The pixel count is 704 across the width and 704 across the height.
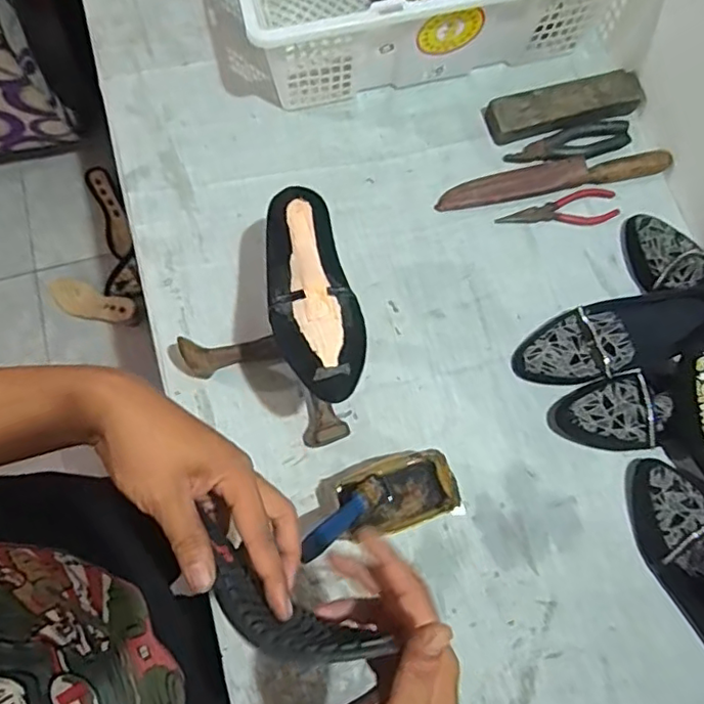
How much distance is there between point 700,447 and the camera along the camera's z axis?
0.63 m

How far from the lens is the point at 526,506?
671mm

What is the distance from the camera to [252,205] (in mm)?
761

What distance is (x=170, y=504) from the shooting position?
35.8cm

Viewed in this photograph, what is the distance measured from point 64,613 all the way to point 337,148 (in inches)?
24.86

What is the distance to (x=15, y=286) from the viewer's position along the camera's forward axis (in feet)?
5.00

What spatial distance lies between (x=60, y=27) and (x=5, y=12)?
12.1 cm

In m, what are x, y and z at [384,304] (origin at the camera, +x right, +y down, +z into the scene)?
(0.039, -0.058, 0.730)

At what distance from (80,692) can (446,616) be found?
0.43m

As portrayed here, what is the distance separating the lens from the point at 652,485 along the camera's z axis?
647 mm

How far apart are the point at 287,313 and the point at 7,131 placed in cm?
119.4

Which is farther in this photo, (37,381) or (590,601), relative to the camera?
(590,601)

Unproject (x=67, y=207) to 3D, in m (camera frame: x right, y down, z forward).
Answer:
(-0.744, -0.378, 1.560)

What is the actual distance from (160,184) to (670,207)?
2.131 ft

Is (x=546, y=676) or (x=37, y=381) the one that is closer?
(x=37, y=381)

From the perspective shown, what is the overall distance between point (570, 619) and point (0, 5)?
136.5cm

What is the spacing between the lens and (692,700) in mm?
623

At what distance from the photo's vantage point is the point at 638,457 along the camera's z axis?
0.67 m

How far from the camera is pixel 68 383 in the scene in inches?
14.40

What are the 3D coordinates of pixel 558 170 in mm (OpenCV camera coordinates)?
(262, -231, 761)

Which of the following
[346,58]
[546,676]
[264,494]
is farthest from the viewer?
[346,58]

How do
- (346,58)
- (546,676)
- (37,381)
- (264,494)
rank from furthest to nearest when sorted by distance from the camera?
(346,58) > (546,676) > (264,494) > (37,381)

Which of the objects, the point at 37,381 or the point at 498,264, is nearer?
the point at 37,381
